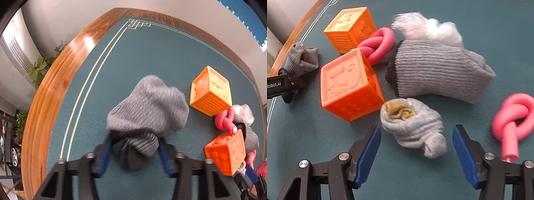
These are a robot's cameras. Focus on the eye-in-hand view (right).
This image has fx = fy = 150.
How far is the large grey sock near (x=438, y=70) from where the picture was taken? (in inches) Looks like 5.0 in.
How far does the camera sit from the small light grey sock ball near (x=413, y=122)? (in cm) Estimated at 11.7 cm.
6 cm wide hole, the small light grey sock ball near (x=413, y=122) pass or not Yes
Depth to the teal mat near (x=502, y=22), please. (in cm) Looks like 20.7 cm.
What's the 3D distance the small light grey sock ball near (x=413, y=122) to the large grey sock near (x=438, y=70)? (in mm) About 50 mm apart.
